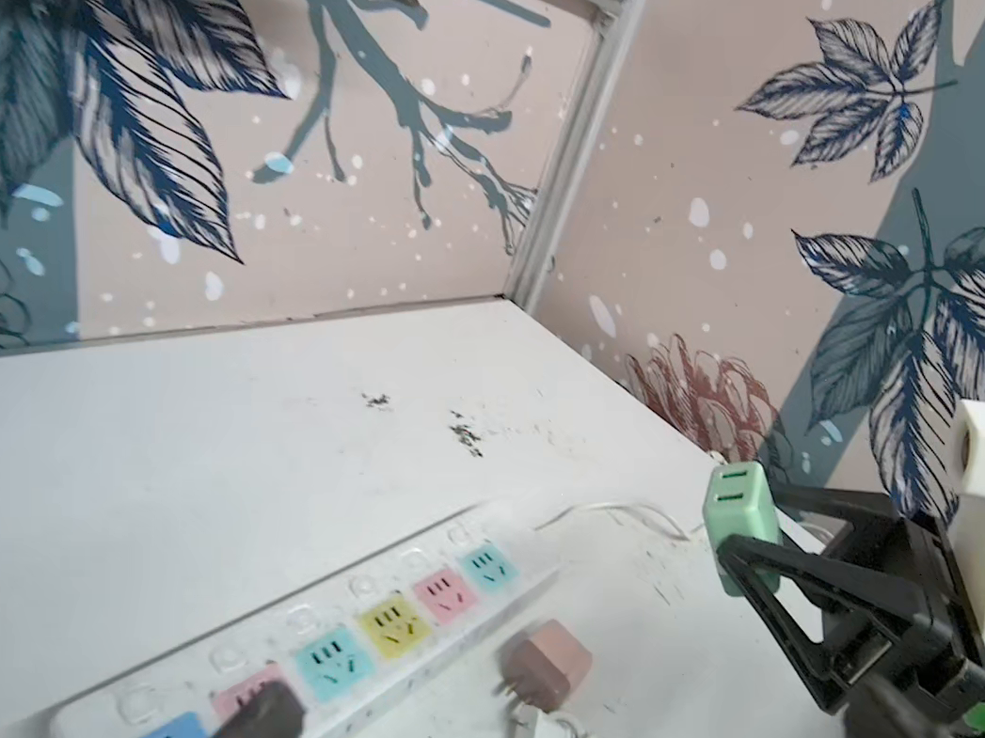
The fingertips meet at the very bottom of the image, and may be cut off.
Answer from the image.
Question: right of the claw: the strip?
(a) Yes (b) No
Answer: b

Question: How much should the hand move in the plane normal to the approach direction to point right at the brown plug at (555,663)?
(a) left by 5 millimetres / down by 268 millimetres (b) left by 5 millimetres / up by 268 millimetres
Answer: a

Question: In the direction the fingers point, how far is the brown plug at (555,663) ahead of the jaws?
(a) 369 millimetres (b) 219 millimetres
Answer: b

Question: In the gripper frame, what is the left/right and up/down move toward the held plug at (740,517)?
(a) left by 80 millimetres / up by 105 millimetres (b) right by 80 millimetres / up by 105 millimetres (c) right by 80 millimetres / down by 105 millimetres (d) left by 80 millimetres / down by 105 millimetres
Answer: c

